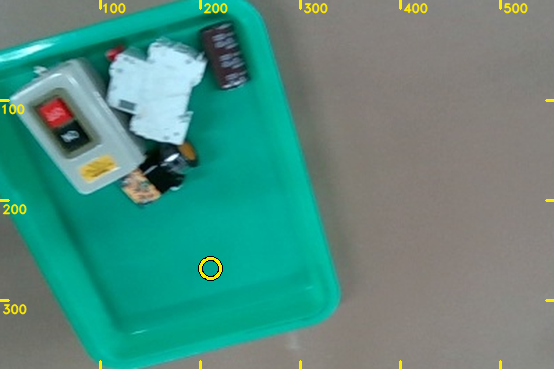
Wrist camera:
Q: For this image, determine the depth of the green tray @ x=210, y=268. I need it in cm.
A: 54.7
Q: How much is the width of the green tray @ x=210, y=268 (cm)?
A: 26.3
